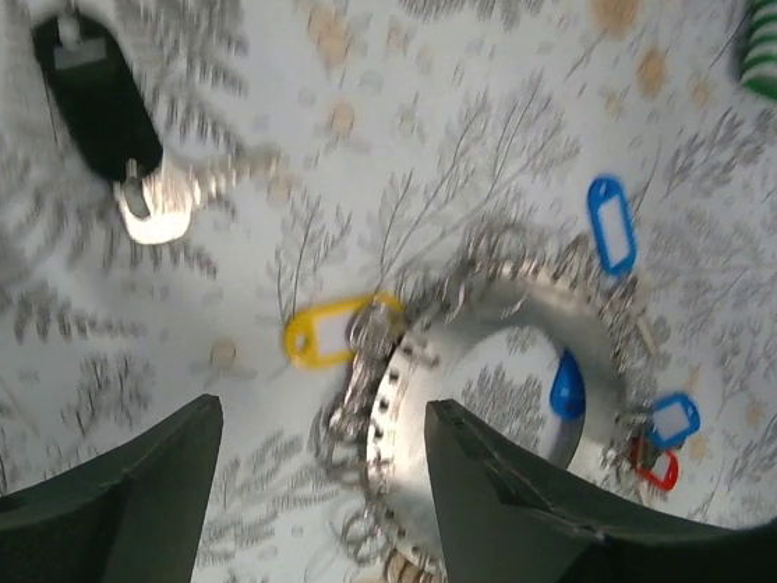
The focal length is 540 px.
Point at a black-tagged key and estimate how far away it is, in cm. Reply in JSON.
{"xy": [87, 73], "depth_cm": 14.5}
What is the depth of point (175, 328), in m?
0.170
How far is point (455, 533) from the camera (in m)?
0.122
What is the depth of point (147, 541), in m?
0.093
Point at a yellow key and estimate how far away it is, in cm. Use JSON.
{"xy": [304, 347], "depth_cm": 19.1}
